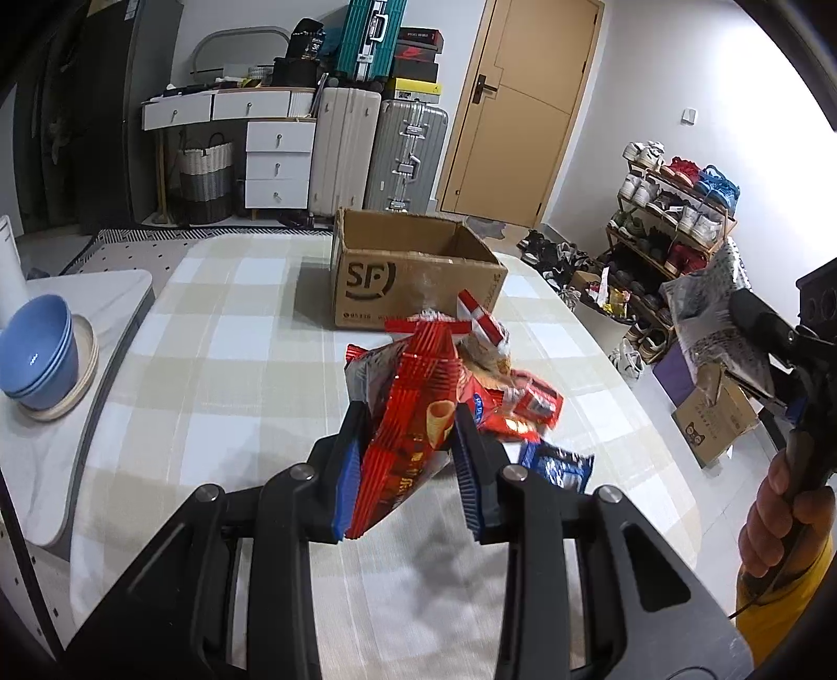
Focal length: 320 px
[INFO] the red snack bag @ (417,423) - width: 2.3 cm
[INFO] the red snack bag @ (417,423) or the cardboard box @ (396,265) in front: The red snack bag
[INFO] Distance (the red snack bag @ (417,423), the cardboard box @ (396,265)): 33.5 cm
